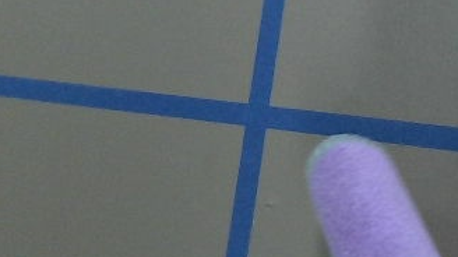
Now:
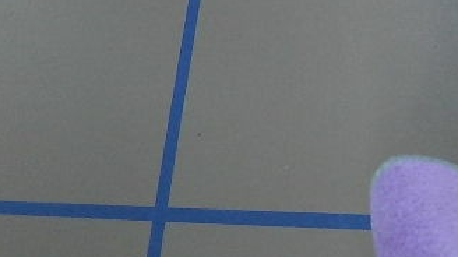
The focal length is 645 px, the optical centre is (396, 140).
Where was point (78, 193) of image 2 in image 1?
[126, 74]
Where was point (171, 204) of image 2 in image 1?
[274, 102]
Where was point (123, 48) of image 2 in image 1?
out of view
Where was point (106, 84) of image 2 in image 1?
out of view
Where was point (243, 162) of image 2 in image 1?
[392, 44]
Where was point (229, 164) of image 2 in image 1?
[369, 45]
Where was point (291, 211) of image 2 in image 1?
out of view
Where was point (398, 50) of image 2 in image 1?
out of view
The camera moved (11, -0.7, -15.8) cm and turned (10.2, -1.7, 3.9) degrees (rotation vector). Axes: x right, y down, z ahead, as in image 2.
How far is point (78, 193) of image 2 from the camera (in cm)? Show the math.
In image 1: (126, 74)
Lens distortion: small
With the camera's turn undone = (126, 74) rotated by (-10.2, 1.7, -3.9) degrees = (148, 207)
Shift in x = 148 − 78 = 70 px
Pixels from centre = 148 − 396 = -248 px
Depth = (focal length × move right − pixels from centre × move ahead) ÷ shift = (645 × 11 − (-248) × (-15.8)) ÷ 70 = (7095 − 3918.4) ÷ 70 = 3176.6 ÷ 70 = 45.4 cm
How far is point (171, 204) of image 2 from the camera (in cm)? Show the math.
In image 1: (274, 102)
Lens distortion: small
With the camera's turn undone = (274, 102) rotated by (-10.2, 1.7, -3.9) degrees = (295, 225)
Shift in x = 295 − 171 = 124 px
Pixels from centre = 295 − 396 = -101 px
Depth = (focal length × move right − pixels from centre × move ahead) ÷ shift = (645 × 11 − (-101) × (-15.8)) ÷ 124 = (7095 − 1595.8) ÷ 124 = 5499.2 ÷ 124 = 44.3 cm
